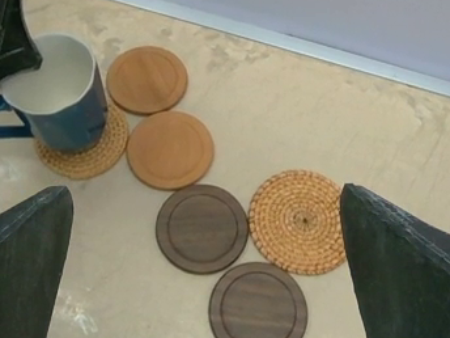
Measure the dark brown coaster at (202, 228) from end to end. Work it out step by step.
True size ≈ 8.9 cm
Edges: (156, 229), (247, 229)
Size in the image = 247 - 156 = 91 px
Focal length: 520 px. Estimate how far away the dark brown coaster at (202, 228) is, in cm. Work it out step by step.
Distance = focal length · true size / size in the image = 520 · 8.9 / 91 = 50.9 cm
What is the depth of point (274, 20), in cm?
63.4
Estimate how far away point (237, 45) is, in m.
0.61
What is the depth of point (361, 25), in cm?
59.8
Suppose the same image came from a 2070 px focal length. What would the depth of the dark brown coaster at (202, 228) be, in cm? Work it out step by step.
Distance = focal length · true size / size in the image = 2070 · 8.9 / 91 = 202.5 cm
